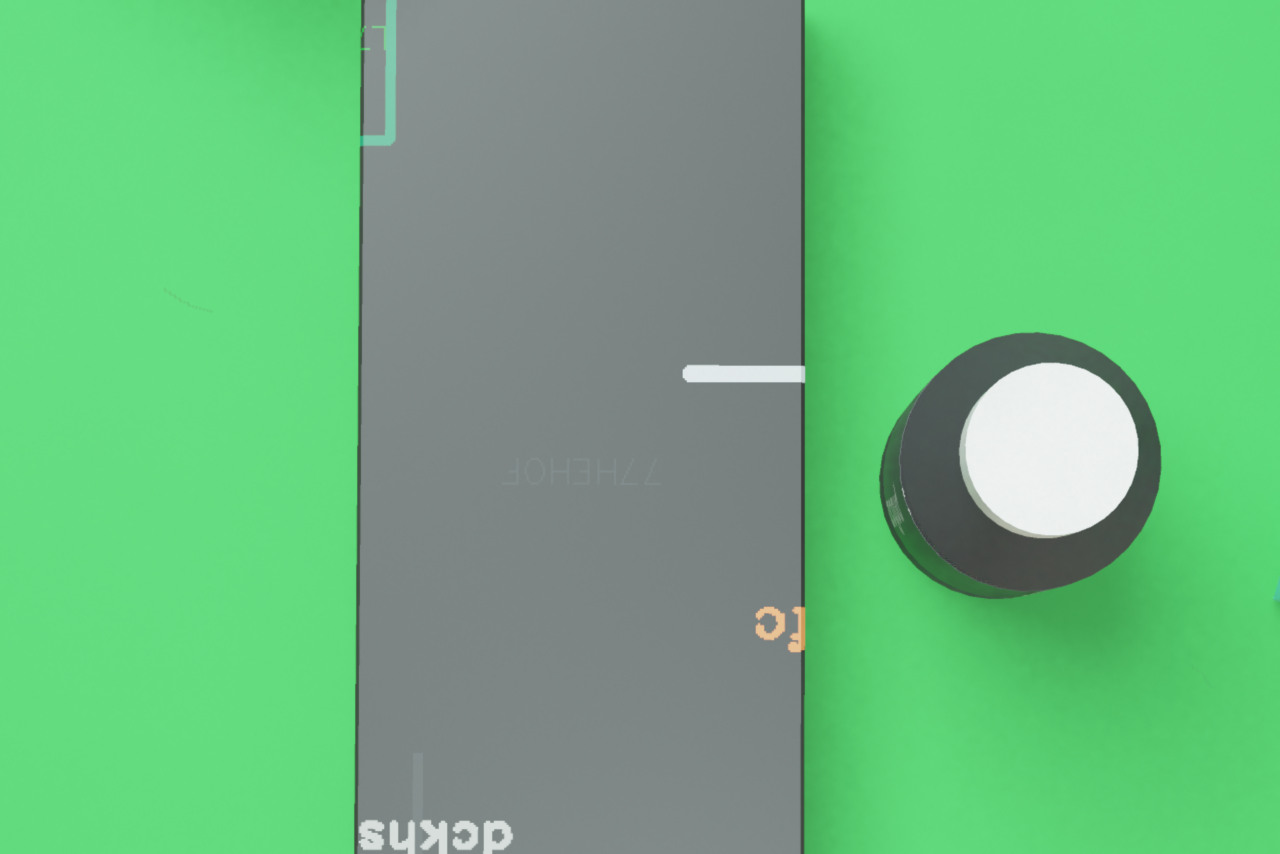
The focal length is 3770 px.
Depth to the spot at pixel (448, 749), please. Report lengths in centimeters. Approx. 72.1 cm.
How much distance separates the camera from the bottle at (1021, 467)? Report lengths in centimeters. Approx. 65.5 cm.
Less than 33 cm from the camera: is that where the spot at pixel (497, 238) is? No.
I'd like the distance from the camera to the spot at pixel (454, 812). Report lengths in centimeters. Approx. 72.0 cm.
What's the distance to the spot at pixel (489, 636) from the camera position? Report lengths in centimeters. Approx. 72.2 cm.
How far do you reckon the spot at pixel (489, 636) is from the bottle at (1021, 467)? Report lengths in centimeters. Approx. 12.1 cm.
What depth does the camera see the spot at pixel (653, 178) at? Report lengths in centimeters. Approx. 72.8 cm.
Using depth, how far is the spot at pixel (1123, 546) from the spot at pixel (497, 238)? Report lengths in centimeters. Approx. 13.6 cm.
